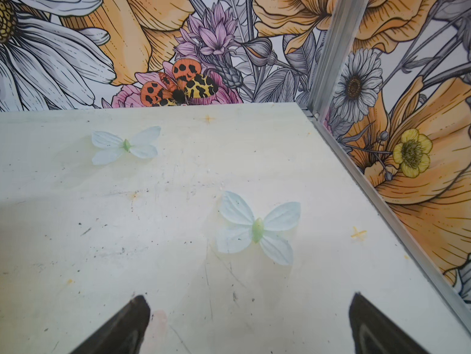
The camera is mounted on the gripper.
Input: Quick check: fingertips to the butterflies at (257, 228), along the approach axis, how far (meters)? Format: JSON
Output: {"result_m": 0.14}
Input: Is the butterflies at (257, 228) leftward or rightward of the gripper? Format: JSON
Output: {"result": "right"}
